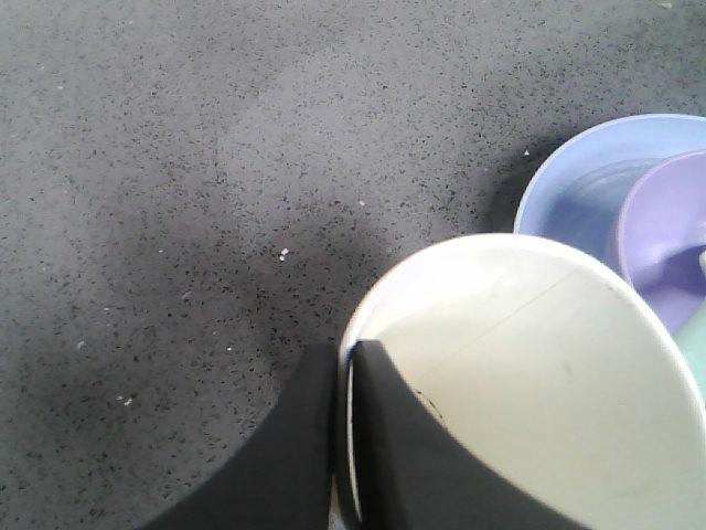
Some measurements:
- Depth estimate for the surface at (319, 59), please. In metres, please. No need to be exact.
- Depth: 0.38 metres.
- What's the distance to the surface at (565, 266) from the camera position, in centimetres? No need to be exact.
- Estimated at 14 centimetres.
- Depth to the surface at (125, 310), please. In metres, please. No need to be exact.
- 0.28 metres.
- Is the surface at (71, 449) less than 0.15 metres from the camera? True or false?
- false
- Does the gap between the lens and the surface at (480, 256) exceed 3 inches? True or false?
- true
